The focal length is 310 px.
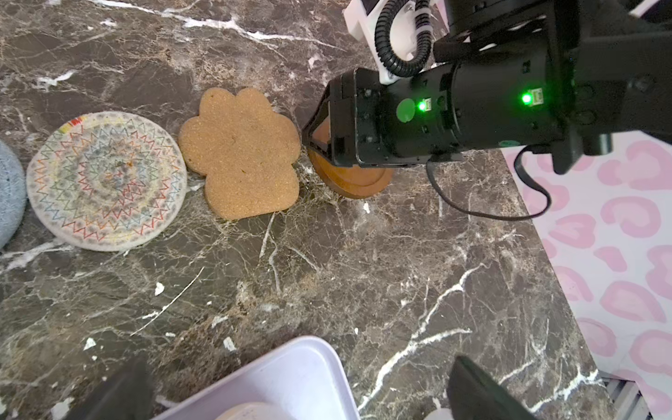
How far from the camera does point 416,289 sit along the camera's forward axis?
0.359m

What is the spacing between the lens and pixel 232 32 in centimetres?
31.5

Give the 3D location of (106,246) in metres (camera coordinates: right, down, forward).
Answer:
(-0.165, 0.025, 0.207)

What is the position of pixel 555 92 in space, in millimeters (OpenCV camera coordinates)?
(102, -52, 160)

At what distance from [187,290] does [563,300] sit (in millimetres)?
519

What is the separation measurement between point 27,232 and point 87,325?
0.073 m

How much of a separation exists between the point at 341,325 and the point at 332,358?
3.2 cm

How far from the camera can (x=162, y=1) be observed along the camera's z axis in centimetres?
28.0

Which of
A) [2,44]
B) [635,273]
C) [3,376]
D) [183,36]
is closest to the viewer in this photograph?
[3,376]

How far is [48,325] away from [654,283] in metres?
0.699

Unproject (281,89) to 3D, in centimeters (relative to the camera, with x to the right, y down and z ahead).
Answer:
(-6.1, -12.3, 33.0)

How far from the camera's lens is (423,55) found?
0.737 feet

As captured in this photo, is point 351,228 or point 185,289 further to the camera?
point 351,228

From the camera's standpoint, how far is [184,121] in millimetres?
266

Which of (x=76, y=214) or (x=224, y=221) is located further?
(x=224, y=221)

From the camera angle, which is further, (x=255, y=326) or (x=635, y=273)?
(x=635, y=273)

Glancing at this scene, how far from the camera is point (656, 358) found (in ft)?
1.700

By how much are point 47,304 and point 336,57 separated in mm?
362

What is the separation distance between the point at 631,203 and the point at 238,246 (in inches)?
21.49

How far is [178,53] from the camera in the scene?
0.910 feet

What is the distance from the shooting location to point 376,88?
23.8 cm

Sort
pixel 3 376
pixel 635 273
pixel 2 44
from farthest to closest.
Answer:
pixel 635 273
pixel 2 44
pixel 3 376

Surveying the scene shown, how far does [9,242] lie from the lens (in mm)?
184
